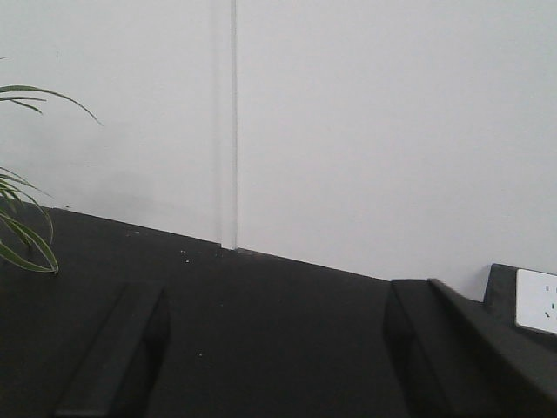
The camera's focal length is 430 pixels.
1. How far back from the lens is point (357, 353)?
53.9 centimetres
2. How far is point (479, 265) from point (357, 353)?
24.5 centimetres
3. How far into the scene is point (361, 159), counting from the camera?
66.5 centimetres
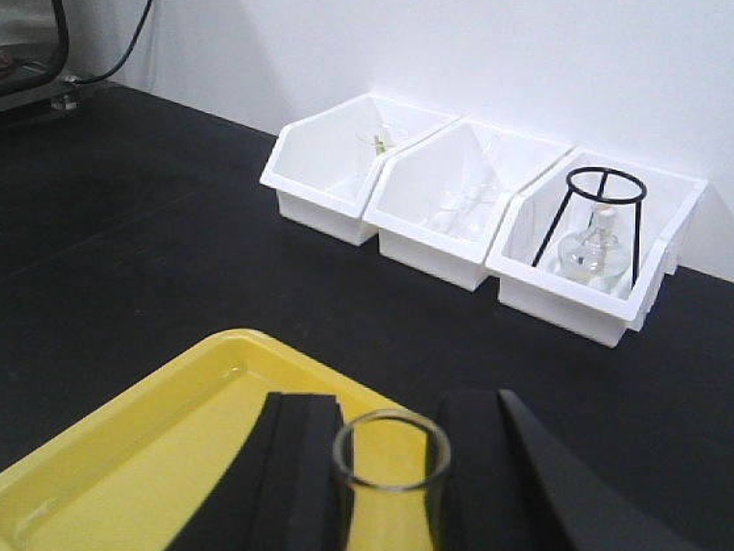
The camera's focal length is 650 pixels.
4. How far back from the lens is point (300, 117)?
104.4 centimetres
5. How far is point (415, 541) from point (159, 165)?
96.0 centimetres
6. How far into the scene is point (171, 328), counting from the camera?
65.4 centimetres
